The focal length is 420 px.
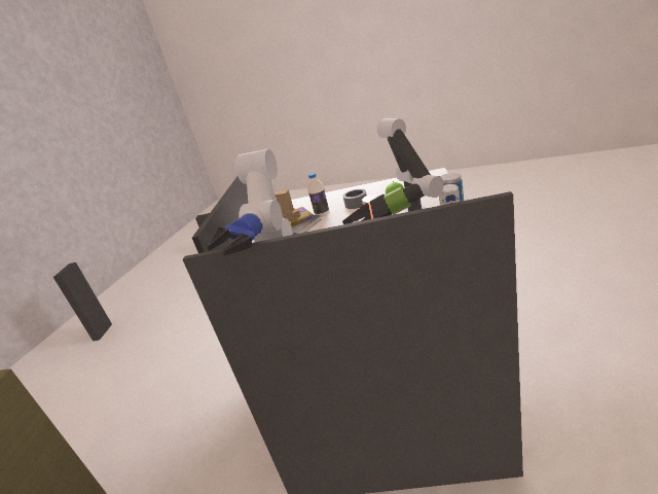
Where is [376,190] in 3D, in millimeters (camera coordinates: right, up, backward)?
(212, 249, -1849)

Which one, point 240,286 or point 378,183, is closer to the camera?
point 240,286

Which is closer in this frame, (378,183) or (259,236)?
(259,236)

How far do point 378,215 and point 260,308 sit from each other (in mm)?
450

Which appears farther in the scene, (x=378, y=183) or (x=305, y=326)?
(x=378, y=183)

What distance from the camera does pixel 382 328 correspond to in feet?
4.130

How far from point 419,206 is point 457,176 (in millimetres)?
179

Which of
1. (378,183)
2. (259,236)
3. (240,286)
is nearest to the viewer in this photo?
(240,286)

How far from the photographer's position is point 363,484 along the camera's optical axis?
160.9 centimetres

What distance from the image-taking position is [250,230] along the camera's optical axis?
1.161 metres

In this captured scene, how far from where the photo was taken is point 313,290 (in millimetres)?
1204

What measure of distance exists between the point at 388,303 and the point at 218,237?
514 mm

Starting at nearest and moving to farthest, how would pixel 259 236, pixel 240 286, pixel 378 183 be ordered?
pixel 240 286 < pixel 259 236 < pixel 378 183

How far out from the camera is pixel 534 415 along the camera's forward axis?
1764 mm

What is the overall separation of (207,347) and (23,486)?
71.63 inches

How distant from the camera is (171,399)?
7.767 feet

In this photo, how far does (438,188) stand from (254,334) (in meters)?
0.711

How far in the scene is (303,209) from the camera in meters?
1.754

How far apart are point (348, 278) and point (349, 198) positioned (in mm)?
608

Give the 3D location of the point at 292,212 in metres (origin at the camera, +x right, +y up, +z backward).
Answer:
(-0.147, 0.139, -1.680)

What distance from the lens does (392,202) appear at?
125.6 centimetres

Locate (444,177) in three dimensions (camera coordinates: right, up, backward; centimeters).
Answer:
(42.1, 25.2, -151.6)

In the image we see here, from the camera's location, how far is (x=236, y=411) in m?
2.175
